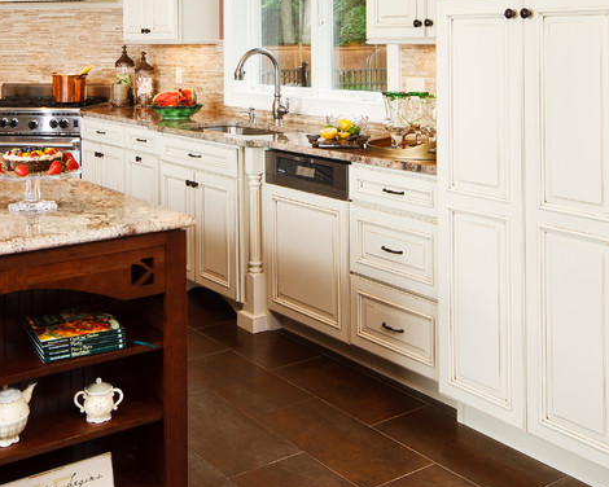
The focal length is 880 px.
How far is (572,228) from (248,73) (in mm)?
3192

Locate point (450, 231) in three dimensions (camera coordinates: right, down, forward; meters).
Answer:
(0.52, -0.04, 3.24)

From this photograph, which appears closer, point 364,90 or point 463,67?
point 463,67

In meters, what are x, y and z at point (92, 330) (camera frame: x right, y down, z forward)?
(-0.56, 0.23, 2.27)

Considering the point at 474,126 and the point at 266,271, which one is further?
the point at 266,271

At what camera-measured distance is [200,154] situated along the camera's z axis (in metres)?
4.72

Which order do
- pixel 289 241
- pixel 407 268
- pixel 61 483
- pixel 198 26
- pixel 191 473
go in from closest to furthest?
pixel 61 483 → pixel 191 473 → pixel 407 268 → pixel 289 241 → pixel 198 26

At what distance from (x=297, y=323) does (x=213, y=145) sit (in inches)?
40.9

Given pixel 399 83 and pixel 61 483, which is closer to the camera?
pixel 61 483

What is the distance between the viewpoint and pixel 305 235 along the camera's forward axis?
163 inches

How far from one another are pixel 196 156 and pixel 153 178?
0.54 m

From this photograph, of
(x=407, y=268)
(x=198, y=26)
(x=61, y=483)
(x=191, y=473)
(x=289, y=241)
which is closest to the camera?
(x=61, y=483)

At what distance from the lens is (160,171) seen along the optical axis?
5117 mm

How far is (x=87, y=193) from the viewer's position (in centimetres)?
274

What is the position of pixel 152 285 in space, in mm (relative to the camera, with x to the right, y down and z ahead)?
(-414, 114, 2350)

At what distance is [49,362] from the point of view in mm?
2194

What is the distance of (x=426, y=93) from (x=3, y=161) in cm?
187

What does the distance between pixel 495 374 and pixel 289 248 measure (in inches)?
56.0

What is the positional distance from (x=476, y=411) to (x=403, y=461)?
16.3 inches

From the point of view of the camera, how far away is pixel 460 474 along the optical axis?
299 cm

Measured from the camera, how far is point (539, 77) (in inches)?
112

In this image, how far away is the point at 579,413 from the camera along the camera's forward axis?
9.33 feet

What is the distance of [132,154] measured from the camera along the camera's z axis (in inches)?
212
